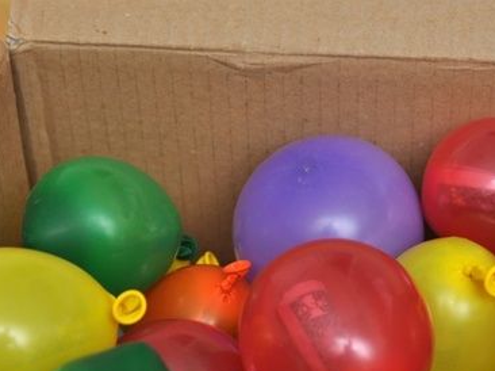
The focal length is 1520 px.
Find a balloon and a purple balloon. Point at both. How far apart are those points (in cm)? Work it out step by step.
Balloon: pixel (8, 332), depth ~ 73.4 cm
Purple balloon: pixel (326, 201), depth ~ 82.7 cm
Difference in the image plane ~ 17.1 cm
Depth difference = 82.7 - 73.4 = 9.3 cm
Straight-line distance = sqrt(difference in the image plane**2 + depth difference**2) = sqrt(17.1**2 + 9.3**2) = 19.5 cm
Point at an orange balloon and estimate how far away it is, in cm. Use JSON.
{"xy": [202, 295], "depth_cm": 84.3}
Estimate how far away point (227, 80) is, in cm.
86.5
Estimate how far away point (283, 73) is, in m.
0.862
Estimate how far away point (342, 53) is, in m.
0.853
